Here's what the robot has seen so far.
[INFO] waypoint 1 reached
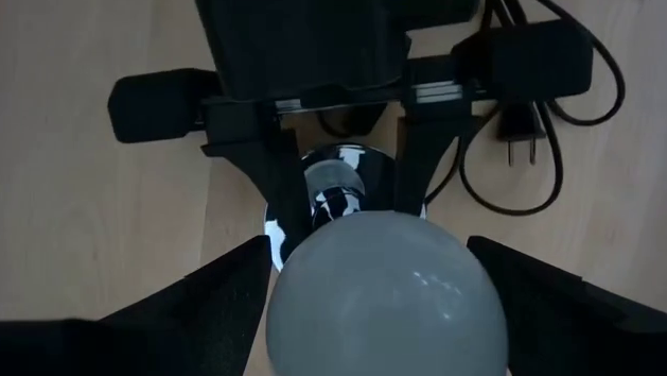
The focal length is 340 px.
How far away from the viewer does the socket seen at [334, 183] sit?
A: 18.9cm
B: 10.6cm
A
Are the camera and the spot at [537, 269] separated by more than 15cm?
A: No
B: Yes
A
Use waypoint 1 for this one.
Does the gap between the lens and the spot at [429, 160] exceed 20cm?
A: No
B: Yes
A
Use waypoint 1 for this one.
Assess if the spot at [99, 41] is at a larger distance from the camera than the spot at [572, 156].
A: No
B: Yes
A
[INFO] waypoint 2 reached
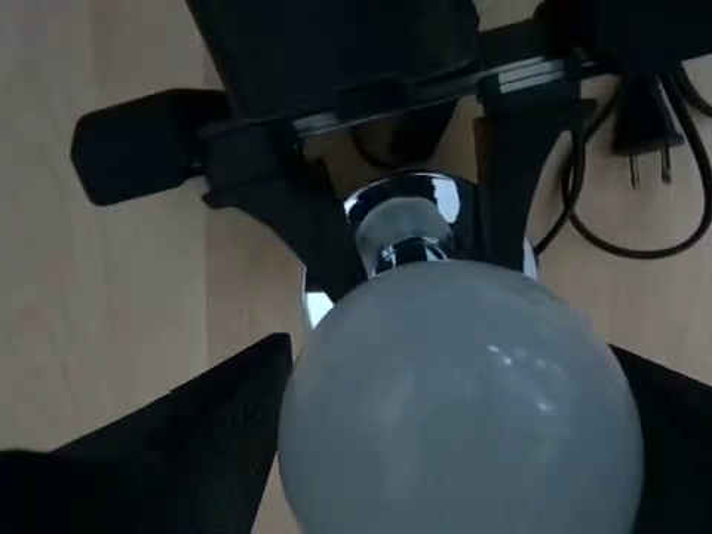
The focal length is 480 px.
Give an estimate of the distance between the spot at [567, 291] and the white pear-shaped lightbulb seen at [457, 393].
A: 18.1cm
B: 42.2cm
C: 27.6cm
A
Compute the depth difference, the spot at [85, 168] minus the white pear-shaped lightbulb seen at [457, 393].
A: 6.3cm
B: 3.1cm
A
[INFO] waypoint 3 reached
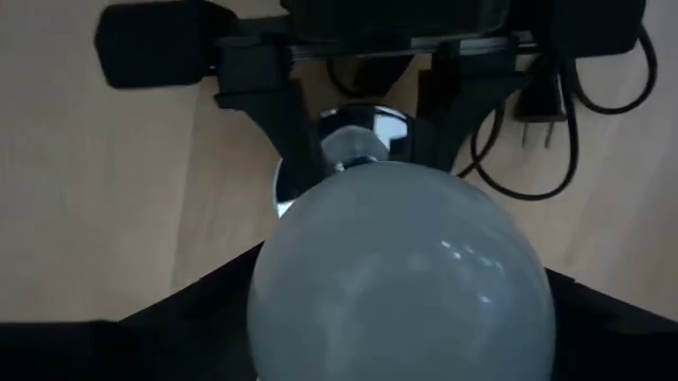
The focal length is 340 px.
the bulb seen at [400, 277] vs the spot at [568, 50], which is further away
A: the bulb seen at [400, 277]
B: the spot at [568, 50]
B
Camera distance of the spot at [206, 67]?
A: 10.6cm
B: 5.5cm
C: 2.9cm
A
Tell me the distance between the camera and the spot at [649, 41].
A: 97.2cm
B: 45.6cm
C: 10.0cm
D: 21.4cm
D
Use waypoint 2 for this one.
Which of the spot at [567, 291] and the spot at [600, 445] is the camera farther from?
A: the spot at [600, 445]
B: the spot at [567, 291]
B
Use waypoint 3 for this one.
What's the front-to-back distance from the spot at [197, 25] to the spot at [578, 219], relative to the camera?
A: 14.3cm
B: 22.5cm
A
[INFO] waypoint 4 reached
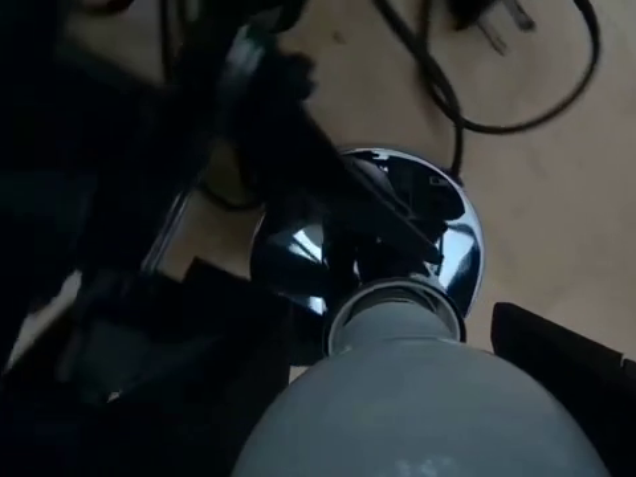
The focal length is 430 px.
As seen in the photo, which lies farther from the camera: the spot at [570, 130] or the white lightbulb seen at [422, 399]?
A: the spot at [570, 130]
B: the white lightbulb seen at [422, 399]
A
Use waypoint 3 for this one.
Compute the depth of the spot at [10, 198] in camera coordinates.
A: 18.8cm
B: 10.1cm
A
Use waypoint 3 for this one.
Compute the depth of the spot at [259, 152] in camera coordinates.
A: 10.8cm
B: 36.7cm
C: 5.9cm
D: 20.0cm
D
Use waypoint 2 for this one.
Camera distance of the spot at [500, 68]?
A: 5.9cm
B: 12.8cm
B
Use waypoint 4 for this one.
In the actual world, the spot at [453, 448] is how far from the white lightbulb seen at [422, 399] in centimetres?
0.8cm
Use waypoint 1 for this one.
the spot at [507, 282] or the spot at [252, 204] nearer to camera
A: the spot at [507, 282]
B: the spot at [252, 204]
A
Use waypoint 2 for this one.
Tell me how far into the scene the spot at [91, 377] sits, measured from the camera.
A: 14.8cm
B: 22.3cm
B
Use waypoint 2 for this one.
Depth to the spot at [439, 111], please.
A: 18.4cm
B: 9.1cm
A
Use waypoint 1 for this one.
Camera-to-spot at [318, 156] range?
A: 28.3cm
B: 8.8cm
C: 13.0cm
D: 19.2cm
D
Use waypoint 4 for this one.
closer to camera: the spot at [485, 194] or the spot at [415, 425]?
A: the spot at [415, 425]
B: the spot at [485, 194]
A
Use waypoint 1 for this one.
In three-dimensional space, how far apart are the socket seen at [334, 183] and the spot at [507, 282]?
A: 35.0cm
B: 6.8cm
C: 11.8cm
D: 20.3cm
C
